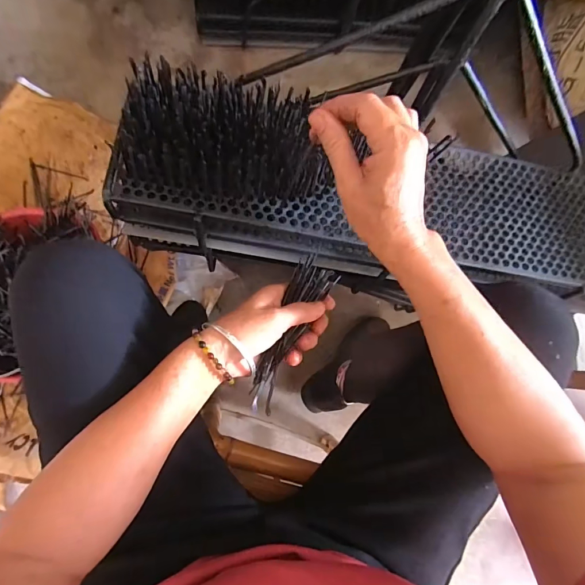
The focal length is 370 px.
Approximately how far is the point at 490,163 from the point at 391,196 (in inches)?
10.12

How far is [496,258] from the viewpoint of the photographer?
41.9 cm

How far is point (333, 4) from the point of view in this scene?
0.819 metres

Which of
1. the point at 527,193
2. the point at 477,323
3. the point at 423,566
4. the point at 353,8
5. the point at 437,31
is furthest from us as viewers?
the point at 353,8

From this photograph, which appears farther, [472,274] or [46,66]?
[46,66]

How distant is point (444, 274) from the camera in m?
0.287

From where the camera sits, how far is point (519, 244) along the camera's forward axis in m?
0.430

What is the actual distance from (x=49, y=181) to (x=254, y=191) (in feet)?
2.013

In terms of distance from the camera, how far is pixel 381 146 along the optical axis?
0.269 metres

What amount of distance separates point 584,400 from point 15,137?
141.8 cm

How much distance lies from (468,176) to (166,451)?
43.6 centimetres

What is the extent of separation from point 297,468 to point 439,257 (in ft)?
1.143

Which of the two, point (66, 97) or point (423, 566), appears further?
point (66, 97)

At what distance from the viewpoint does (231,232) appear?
16.26 inches

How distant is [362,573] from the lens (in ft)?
0.853

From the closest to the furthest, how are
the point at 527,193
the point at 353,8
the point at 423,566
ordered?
the point at 423,566
the point at 527,193
the point at 353,8

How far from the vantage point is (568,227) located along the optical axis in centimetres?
45.4

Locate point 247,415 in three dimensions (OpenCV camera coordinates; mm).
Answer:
(-93, 257, 717)

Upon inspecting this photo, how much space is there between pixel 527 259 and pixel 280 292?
28.5 cm

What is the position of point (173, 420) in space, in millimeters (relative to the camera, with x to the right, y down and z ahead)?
(-102, 110, 294)

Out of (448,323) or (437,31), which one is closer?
(448,323)

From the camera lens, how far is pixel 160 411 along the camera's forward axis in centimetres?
28.4

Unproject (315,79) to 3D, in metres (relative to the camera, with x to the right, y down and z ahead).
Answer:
(0.051, -0.492, 0.939)
